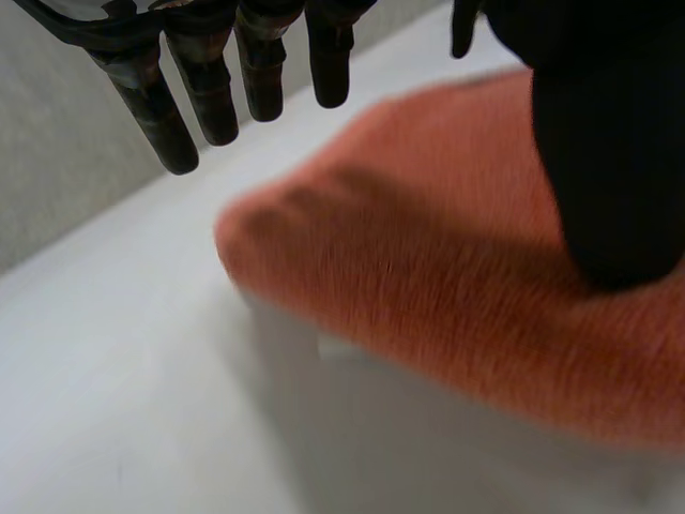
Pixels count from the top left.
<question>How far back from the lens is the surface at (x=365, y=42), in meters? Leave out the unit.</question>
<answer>0.767</answer>
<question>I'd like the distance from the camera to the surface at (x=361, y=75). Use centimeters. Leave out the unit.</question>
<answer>60.6</answer>
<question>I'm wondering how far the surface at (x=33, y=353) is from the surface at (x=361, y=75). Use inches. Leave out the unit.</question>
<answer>20.4</answer>
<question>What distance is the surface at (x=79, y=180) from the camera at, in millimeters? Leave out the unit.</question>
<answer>583</answer>
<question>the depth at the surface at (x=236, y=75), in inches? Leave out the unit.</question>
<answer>25.8</answer>
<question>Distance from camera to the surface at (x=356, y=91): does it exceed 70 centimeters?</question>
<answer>no</answer>
